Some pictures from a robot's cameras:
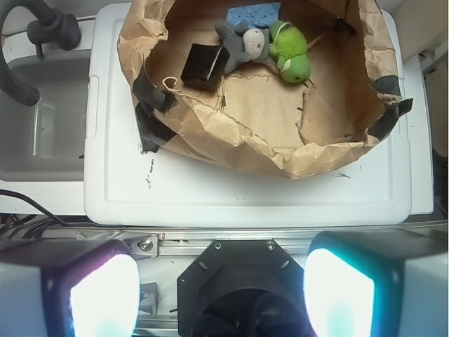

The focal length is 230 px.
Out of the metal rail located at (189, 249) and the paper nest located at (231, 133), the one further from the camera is the metal rail.
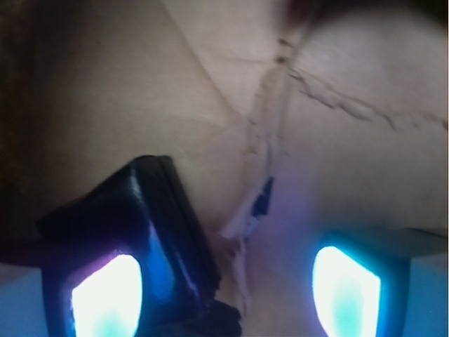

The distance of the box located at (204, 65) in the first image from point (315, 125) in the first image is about 152 mm.
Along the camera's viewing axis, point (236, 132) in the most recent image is 74 mm out.
